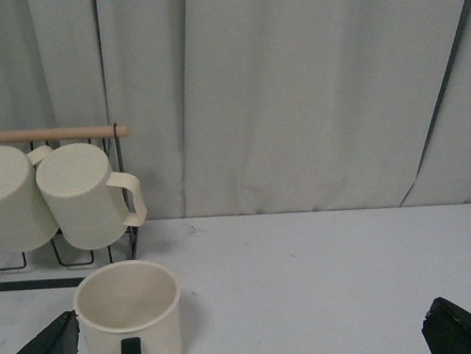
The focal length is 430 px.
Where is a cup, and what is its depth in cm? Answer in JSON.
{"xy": [127, 301], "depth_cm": 44.1}
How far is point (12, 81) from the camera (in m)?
0.503
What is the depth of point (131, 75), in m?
0.503
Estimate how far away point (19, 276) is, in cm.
53.1
